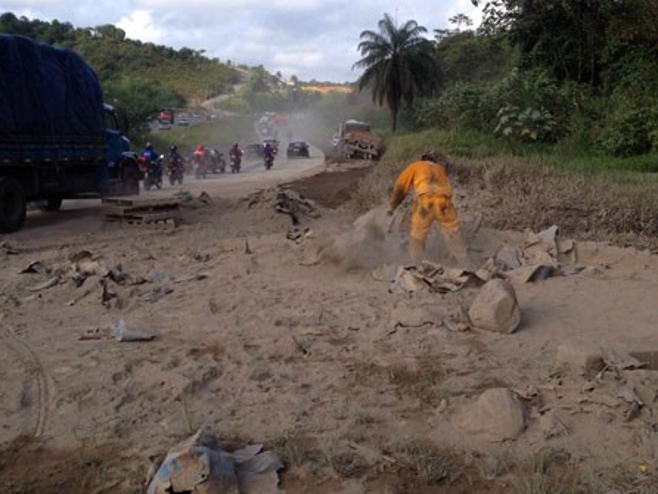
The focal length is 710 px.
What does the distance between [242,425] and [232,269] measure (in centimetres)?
452

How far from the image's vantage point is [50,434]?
420 centimetres

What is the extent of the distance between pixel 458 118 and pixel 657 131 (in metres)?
5.83

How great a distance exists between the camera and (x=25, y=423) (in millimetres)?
4352

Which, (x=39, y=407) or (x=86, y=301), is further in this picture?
(x=86, y=301)

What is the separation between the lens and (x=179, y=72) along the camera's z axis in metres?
76.5

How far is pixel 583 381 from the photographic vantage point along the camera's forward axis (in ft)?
15.1

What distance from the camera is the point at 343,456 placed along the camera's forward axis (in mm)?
3804

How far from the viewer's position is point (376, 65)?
39.9 meters

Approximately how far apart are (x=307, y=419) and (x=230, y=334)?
184 centimetres

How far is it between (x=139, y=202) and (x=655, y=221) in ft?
30.1

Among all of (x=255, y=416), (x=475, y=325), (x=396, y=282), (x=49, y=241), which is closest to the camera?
(x=255, y=416)

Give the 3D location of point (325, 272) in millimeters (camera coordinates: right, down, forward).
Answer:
(-42, 288, 8252)

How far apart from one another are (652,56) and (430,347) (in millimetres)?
19380

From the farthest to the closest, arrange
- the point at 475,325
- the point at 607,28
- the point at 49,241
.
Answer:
the point at 607,28, the point at 49,241, the point at 475,325

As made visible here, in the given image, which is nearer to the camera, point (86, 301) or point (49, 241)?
point (86, 301)

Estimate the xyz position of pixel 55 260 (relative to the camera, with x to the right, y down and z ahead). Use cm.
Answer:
(-371, 18, 965)

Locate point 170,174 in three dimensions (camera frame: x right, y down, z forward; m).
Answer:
(-5.68, -2.60, 25.33)

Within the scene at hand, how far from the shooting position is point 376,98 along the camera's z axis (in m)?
42.0

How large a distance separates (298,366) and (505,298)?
70.2 inches

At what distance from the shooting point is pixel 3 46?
12.9 meters

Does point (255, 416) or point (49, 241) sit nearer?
point (255, 416)

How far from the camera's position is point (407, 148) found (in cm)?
1902
